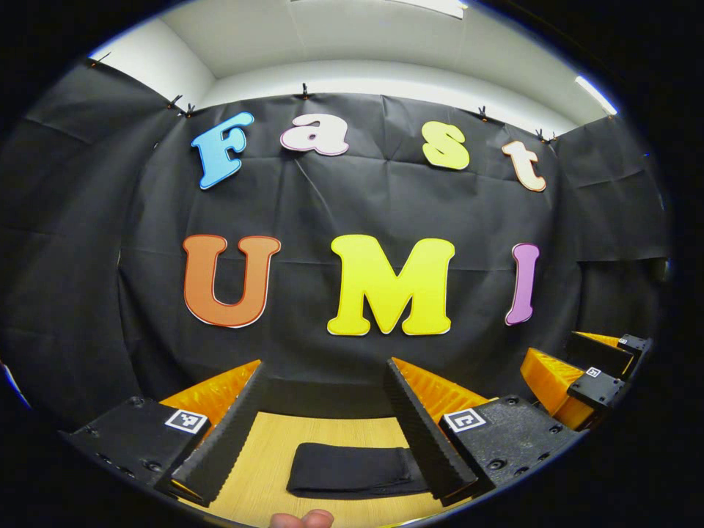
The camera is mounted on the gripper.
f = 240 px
### Of the spot at [215, 229] and the pale wooden tabletop at [273, 440], which has the smaller depth?
Options: the pale wooden tabletop at [273, 440] | the spot at [215, 229]
the pale wooden tabletop at [273, 440]

### Tell me the distance between the camera and the spot at [483, 125].
Options: 46 cm | 99 cm | 68 cm
68 cm

### What depth does the camera see the spot at [424, 264] at?
Options: 17 cm | 32 cm | 9 cm | 59 cm
59 cm

### Of the spot at [413, 118] and the spot at [486, 366], which lies nearer to the camera?
Options: the spot at [413, 118] | the spot at [486, 366]
the spot at [486, 366]

### Give me the direct distance from the spot at [424, 264] to the spot at [468, 221].
Options: 37 cm | 21 cm
21 cm

